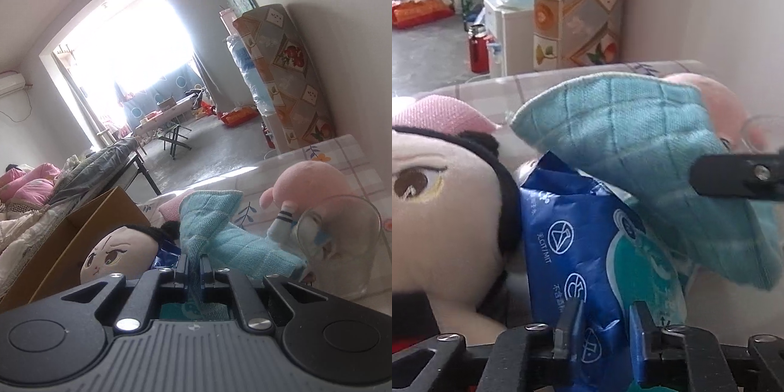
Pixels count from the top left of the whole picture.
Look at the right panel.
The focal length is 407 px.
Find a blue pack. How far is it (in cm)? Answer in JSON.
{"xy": [601, 259], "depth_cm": 13.9}
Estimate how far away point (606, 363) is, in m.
0.119
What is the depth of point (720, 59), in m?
0.613
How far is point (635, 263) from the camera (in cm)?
14.6
